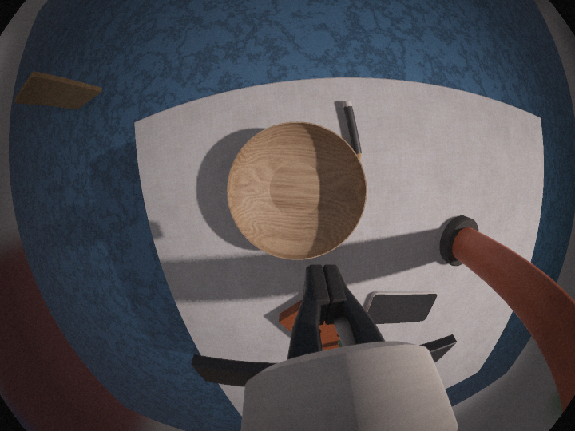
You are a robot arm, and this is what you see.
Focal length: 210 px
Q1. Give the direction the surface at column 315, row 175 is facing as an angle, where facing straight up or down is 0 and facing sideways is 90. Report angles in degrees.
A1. 1

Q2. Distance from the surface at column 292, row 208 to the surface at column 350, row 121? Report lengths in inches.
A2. 5.5

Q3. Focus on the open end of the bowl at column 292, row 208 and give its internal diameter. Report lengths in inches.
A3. 6.4

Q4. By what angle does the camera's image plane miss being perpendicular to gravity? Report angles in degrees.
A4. 14

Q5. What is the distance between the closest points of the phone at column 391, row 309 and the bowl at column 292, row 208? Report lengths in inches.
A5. 5.3

